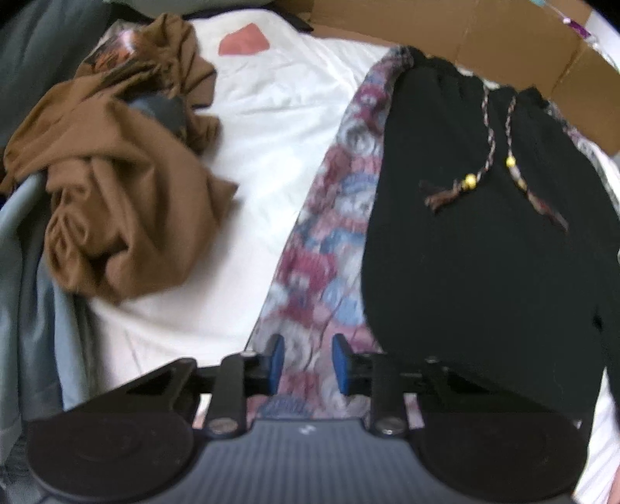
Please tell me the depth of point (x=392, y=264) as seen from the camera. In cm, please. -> About 21.1 cm
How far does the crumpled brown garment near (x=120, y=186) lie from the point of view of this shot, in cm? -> About 15.6 cm
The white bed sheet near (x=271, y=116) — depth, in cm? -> About 26.5 cm
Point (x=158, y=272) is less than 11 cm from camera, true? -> No
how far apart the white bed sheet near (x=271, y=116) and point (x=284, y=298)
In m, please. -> About 0.192 m
